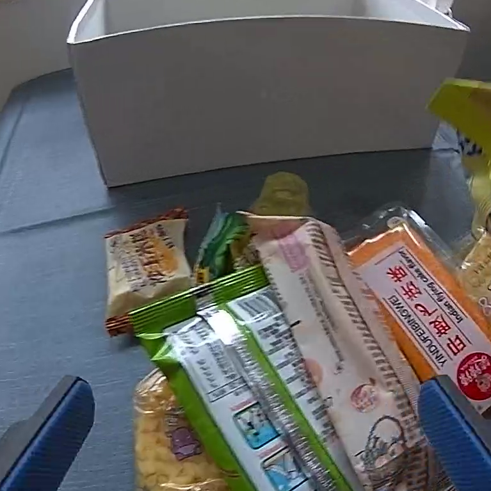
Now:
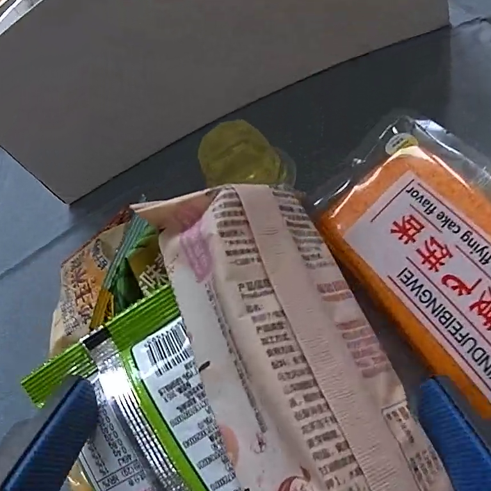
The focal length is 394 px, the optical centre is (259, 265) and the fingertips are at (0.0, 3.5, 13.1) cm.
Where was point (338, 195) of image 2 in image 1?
[351, 243]
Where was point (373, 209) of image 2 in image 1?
[376, 258]
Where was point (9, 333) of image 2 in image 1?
[34, 282]
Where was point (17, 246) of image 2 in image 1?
[43, 206]
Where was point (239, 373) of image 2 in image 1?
[324, 327]
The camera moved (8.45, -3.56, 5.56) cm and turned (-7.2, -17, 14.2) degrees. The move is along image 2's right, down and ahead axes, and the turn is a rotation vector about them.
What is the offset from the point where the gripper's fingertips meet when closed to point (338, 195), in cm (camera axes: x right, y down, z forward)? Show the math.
Same point in image 1: (351, 243)
Lens distortion: small
Without the rotation = (351, 243) rotated by (7.2, 17, -14.2) degrees = (473, 146)
Parallax in x = 473 - 338 = 135 px
Pixels from centre = 473 - 259 = 214 px
Depth = (focal length * move right - pixels from centre * move ahead) / parallax = (394 * 8.45 - 214 * 5.56) / 135 = (3329.3 - 1189.84) / 135 = 2139.46 / 135 = 15.8 cm
Right of the camera = (x - centre x) * depth / focal length = (338 - 259) * 15.8 / 394 = 3.2 cm
Down from the camera = (y - centre y) * depth / focal length = (195 - 265) * 15.8 / 394 = -2.8 cm
From the fingertips = (right, down, depth) - fingertips = (3.2, -2.8, 15.8) - (0.0, 3.5, 13.1) = (3.2, -6.3, 2.7) cm
Would the fingertips close on that exact spot? no
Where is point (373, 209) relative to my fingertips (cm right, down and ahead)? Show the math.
Same point in image 1: (376, 258)
Lens distortion: small
Without the rotation = (376, 258) rotated by (7.2, 17, -14.2) degrees = (509, 154)
Parallax in x = 509 - 373 = 136 px
Pixels from centre = 509 - 259 = 250 px
Depth = (focal length * move right - pixels from centre * move ahead) / parallax = (394 * 8.45 - 250 * 5.56) / 136 = (3329.3 - 1390) / 136 = 1939.3 / 136 = 14.3 cm
Right of the camera ~ 4.3 cm
Down from the camera ~ -2.1 cm
From the fingertips = (right, down, depth) - fingertips = (4.3, -2.1, 14.3) - (0.0, 3.5, 13.1) = (4.3, -5.6, 1.2) cm
Would the fingertips close on that exact spot? no
